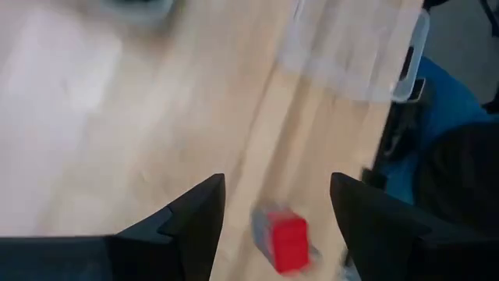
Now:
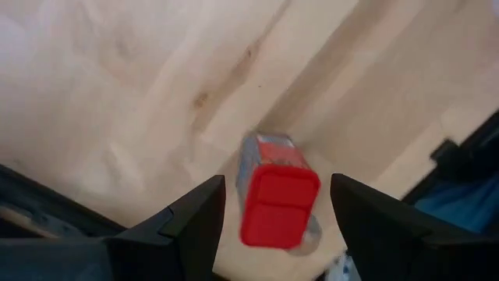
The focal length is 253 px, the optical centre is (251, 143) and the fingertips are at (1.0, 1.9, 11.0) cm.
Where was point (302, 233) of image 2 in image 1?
[308, 253]
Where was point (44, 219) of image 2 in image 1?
out of view
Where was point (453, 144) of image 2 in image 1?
[367, 169]
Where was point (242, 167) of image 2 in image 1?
[257, 234]
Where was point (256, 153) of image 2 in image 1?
[266, 220]
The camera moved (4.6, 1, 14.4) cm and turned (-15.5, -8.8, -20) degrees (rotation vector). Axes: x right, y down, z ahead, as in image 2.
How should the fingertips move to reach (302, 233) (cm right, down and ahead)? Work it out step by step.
In image 1: (308, 253)
Lens distortion: small
With the camera's turn undone = (308, 253) rotated by (15.5, 8.8, 20) degrees = (315, 200)
Parallax in y = 200 - 233 = -33 px
Pixels from centre = 200 - 143 = 57 px
Depth = (focal length * move down - pixels from centre * move ahead) / parallax = (253 * 1 - 57 * 14.4) / (-33) = (253 - 820.8) / (-33) = -567.8 / (-33) = 17.2 cm
Right of the camera = (x - centre x) * depth / focal length = (302 - 251) * 17.2 / 253 = 3.5 cm
Down from the camera = (y - centre y) * depth / focal length = (233 - 143) * 17.2 / 253 = 6.1 cm
From the fingertips = (right, down, depth) - fingertips = (3.5, 6.1, 17.2) - (1.0, 1.9, 11.0) = (2.5, 4.2, 6.2) cm
Would the fingertips close on that exact spot? no
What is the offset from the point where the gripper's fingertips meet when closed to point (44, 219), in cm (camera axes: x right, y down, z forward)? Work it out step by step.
In image 1: out of view, so can't triangulate
Estimated depth ~ 22.3 cm
Right of the camera ~ -18.5 cm
Down from the camera ~ 6.8 cm
From the fingertips = (right, down, depth) - fingertips = (-18.5, 6.8, 22.3) - (1.0, 1.9, 11.0) = (-19.5, 4.9, 11.3) cm
Would the fingertips close on that exact spot? no
